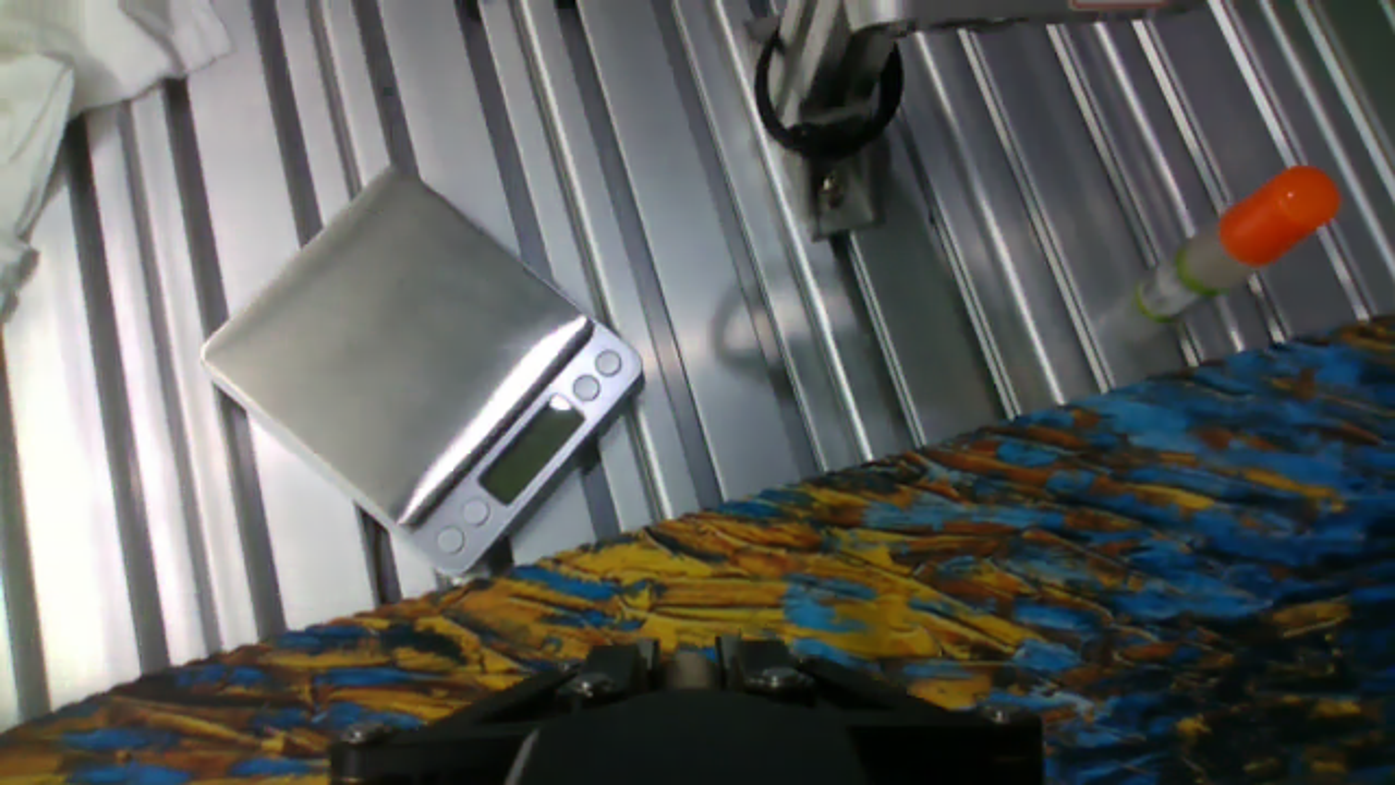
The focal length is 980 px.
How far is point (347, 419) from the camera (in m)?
0.345
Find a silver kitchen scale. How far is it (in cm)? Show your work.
Location: (408, 356)
Edge pixels: (296, 257), (553, 476)
Span in the image = sqrt((553 - 296)^2 + (476 - 257)^2) = 338 px
Actual span: about 12.3 cm
Depth = focal length * actual span / span in the image = 980 * 12.3 / 338 = 35.7 cm
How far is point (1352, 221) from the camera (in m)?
0.411
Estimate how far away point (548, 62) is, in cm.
40.3
